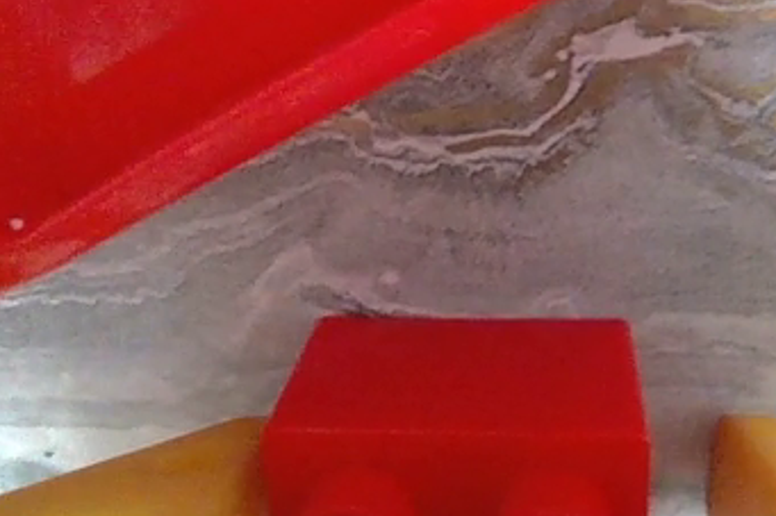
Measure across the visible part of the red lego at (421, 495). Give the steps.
True size ≈ 3.1 cm
Edges: (269, 495), (647, 495)
Size in pixels = 647 − 269 = 378 px
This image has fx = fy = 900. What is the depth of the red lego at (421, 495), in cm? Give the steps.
Distance from the camera = focal length × true size ÷ size in pixels = 900 × 3.1 ÷ 378 = 7.4 cm
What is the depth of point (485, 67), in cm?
8.2
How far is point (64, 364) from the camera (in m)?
0.094
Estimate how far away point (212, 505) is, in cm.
7.1
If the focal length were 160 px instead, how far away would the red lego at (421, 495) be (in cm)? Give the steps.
Distance from the camera = focal length × true size ÷ size in pixels = 160 × 3.1 ÷ 378 = 1.3 cm
